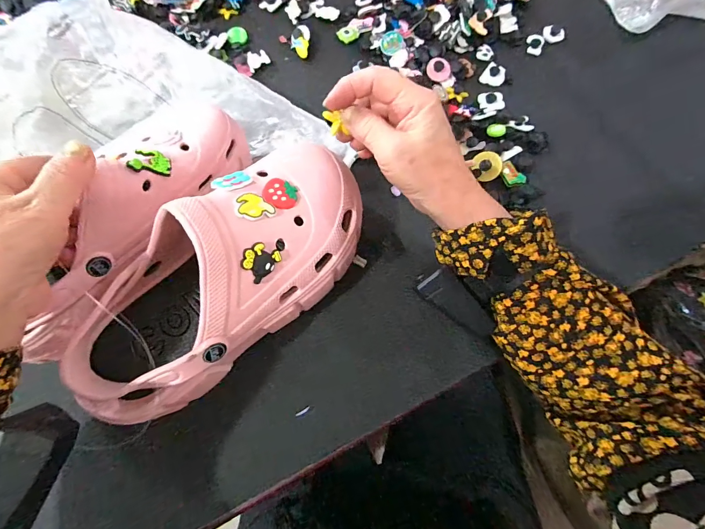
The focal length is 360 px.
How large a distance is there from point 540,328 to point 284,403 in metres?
0.215

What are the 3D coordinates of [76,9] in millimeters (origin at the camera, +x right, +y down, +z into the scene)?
(-278, -256, 363)

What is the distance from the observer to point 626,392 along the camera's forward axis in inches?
9.76

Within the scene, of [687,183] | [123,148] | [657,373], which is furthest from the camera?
[687,183]

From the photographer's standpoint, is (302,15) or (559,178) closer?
(302,15)

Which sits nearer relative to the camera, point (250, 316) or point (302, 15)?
point (250, 316)

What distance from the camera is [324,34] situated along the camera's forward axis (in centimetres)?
43.7

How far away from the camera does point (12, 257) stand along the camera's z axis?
0.610ft

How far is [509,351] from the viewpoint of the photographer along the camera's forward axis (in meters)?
0.286

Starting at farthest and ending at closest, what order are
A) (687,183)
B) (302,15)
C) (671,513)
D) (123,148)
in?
(687,183), (302,15), (123,148), (671,513)

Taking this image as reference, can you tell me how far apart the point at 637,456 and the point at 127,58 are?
22.31 inches

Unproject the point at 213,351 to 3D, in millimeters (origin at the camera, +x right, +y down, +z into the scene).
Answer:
(-94, 58, 242)

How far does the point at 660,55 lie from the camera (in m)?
0.477

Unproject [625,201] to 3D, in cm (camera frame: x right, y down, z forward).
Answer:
(47.5, -10.9, 62.6)

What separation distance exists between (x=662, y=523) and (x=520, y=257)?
173 millimetres

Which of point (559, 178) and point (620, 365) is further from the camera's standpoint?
point (559, 178)

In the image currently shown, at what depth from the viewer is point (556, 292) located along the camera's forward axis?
261 mm

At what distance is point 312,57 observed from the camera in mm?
431

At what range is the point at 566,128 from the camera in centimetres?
62.1

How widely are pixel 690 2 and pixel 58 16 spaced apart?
69.9 centimetres

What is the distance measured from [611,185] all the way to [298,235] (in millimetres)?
621

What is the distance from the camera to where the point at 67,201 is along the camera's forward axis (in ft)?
0.719

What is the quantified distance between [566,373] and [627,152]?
0.503 meters
